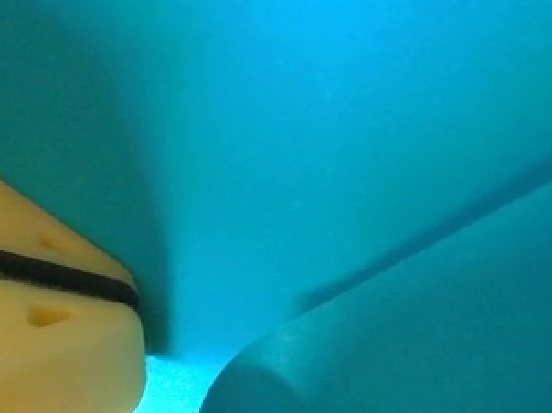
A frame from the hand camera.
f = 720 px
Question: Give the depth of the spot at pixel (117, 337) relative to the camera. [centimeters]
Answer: Estimated at 8.8 cm.

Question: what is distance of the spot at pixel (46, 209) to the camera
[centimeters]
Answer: Around 11.1 cm.

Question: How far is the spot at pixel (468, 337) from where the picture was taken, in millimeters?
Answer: Roughly 69 mm.

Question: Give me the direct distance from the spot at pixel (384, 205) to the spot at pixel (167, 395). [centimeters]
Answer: That's roughly 4.9 cm.

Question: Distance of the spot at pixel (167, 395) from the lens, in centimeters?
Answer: The spot at pixel (167, 395) sits about 10.4 cm away.

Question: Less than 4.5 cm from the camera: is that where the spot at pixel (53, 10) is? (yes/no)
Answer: no

